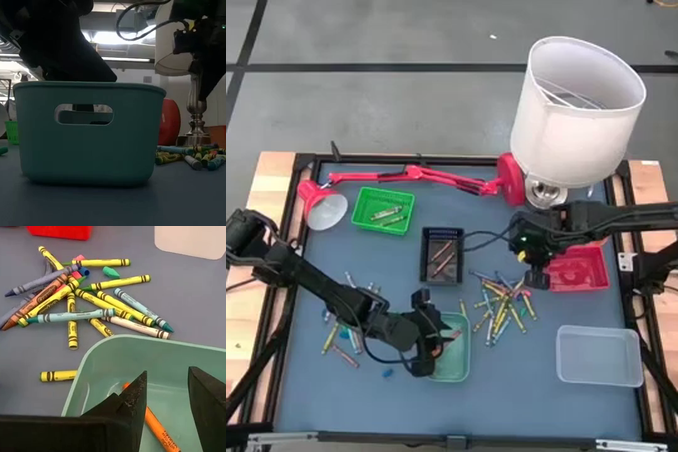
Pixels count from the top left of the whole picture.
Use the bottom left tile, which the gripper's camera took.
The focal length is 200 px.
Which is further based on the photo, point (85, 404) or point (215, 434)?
point (85, 404)

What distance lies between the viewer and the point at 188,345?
14.2 cm

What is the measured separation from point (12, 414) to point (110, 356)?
97mm

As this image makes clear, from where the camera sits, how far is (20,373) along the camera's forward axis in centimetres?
20.3

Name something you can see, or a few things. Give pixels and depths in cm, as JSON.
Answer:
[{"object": "teal tray", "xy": [192, 352], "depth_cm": 14.5}]

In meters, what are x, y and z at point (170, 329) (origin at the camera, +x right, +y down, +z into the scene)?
(0.064, -0.011, 0.220)

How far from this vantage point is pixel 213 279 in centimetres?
27.5

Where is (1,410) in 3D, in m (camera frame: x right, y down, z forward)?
(-0.092, 0.060, 0.184)

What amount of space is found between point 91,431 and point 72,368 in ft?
0.560

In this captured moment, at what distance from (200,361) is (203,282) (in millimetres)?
166

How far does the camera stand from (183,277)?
27.7 centimetres

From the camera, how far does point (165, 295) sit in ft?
0.844

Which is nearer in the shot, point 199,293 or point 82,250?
point 199,293

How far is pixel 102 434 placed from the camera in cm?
3.9

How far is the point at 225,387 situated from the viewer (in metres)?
0.071

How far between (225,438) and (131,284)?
0.770 feet

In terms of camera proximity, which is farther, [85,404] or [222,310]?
[222,310]

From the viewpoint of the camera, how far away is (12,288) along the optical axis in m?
0.270
